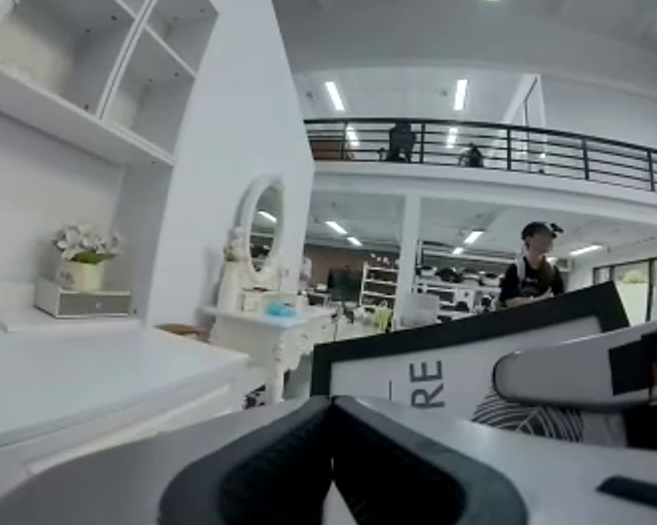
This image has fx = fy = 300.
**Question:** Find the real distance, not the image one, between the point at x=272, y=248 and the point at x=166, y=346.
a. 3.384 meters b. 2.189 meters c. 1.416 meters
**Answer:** c. 1.416 meters

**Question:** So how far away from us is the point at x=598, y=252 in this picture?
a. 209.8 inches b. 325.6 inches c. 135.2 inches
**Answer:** a. 209.8 inches

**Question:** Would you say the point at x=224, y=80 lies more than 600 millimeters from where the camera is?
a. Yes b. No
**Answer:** a. Yes

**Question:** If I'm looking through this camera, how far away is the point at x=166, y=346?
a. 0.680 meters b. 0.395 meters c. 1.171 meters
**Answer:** a. 0.680 meters

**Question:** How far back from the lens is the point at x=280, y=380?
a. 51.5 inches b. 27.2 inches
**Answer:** a. 51.5 inches

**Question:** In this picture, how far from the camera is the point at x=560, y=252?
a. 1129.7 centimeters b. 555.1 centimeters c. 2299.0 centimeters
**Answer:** b. 555.1 centimeters

